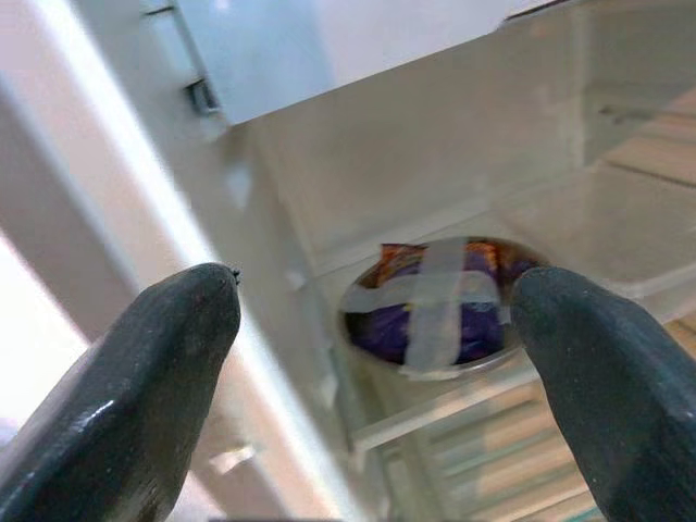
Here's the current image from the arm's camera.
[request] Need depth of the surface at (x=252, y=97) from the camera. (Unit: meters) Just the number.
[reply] 0.167
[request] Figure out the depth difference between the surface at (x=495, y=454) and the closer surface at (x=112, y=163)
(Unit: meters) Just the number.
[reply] 0.325
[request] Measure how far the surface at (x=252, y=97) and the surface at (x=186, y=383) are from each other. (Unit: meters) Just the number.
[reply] 0.125
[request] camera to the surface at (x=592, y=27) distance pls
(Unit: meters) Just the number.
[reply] 0.440
